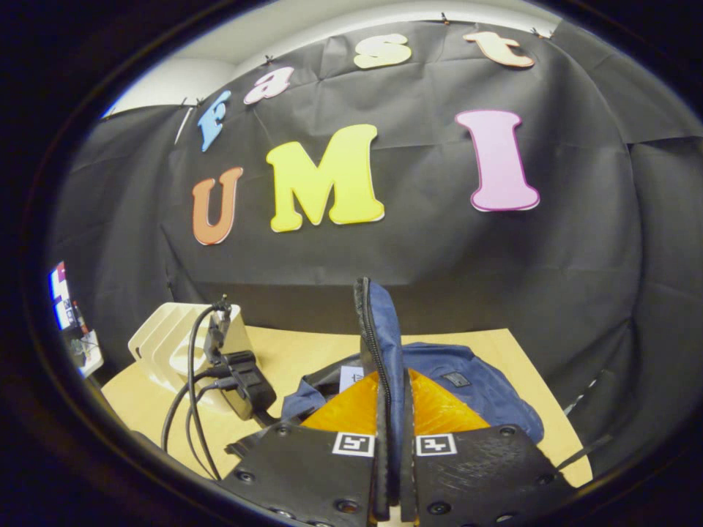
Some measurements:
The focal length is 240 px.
What's the z-distance of the spot at pixel column 436, row 309 from the camera? -> 22 inches.
What's the z-distance of the spot at pixel column 285, row 362 from the camera? -> 22 inches.
What's the z-distance of the spot at pixel column 491, row 295 from the camera? -> 20 inches.
